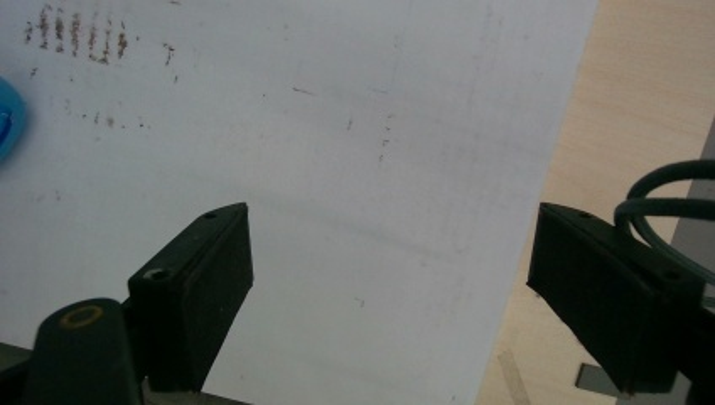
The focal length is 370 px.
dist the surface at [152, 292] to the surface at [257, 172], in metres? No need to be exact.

about 0.20 m

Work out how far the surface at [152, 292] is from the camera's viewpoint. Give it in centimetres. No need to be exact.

about 6 cm

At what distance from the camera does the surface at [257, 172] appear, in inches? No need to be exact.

about 10 in

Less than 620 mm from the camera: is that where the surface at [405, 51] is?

yes

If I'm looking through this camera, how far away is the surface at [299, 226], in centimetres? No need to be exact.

about 26 cm

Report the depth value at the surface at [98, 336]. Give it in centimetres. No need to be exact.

about 6 cm

